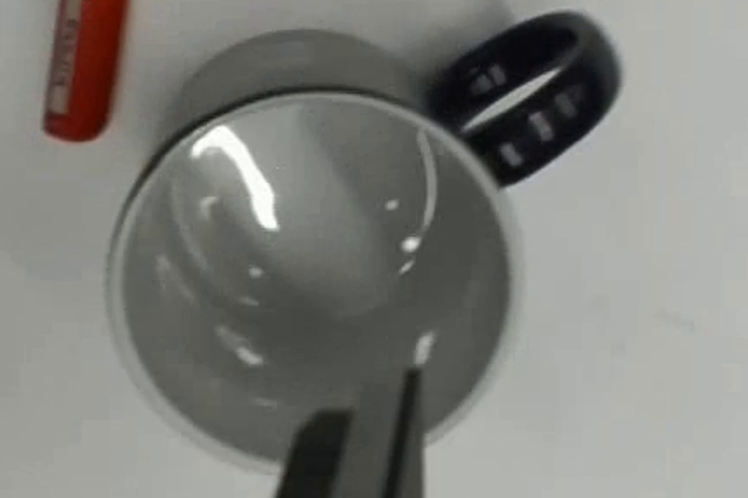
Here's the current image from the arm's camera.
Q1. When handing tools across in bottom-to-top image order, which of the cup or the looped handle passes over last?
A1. the looped handle

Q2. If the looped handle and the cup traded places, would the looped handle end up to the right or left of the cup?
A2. left

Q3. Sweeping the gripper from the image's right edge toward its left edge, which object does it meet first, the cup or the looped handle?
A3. the looped handle

